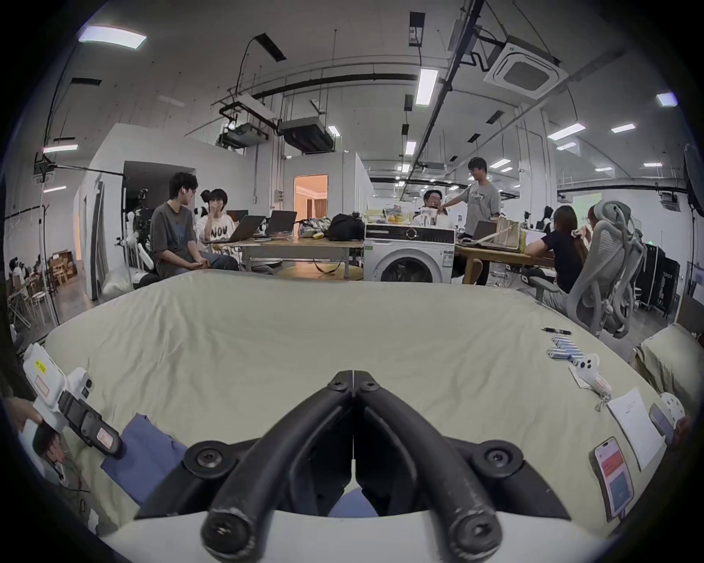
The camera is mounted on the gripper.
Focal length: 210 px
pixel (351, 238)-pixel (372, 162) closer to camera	pixel (351, 238)
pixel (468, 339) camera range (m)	0.47
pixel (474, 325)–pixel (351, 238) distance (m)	0.91
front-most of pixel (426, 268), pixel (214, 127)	pixel (426, 268)
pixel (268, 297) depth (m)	0.74
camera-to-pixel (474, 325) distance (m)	0.54
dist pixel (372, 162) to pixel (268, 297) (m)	8.03
